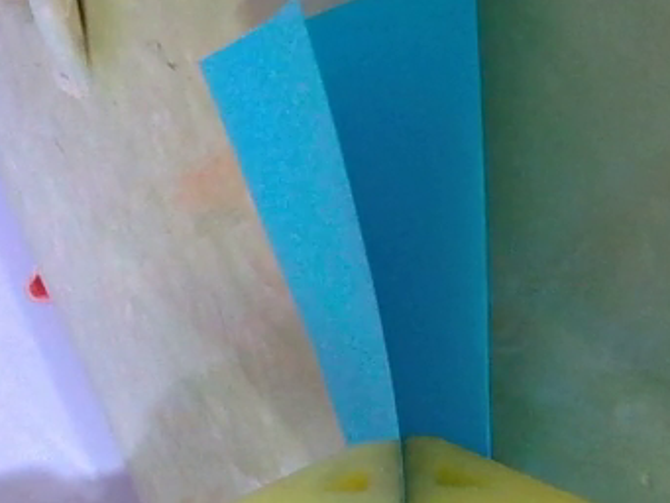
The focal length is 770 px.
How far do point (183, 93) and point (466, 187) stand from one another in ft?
0.385

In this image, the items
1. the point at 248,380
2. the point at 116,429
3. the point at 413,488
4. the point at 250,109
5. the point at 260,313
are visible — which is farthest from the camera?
the point at 116,429

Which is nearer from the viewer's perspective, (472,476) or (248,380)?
(472,476)

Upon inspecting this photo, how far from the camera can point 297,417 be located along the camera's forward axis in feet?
0.769

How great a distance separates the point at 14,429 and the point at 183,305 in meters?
0.503

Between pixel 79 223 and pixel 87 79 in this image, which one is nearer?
pixel 87 79

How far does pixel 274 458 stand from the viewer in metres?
0.275

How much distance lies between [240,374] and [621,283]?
0.186 metres

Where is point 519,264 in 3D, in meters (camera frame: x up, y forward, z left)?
(-0.002, 0.116, -0.028)

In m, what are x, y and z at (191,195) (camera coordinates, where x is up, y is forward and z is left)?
(0.017, 0.235, 0.043)

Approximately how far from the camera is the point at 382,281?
0.382 feet

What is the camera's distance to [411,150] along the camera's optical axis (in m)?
0.108

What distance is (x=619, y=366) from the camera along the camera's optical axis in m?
0.106

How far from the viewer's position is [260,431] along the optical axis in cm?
27.6

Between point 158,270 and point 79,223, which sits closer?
point 158,270

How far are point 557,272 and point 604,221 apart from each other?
0.014 metres

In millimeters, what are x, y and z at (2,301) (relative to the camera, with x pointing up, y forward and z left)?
(-44, 726, 303)

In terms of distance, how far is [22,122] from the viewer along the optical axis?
0.441 meters

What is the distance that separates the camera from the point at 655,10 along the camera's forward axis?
0.078m

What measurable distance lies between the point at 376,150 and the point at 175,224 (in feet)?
0.542

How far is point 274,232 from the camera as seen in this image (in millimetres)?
182

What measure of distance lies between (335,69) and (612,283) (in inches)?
1.86

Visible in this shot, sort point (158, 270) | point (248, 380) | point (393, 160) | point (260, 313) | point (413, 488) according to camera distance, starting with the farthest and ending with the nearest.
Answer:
point (158, 270) > point (248, 380) > point (260, 313) > point (393, 160) > point (413, 488)
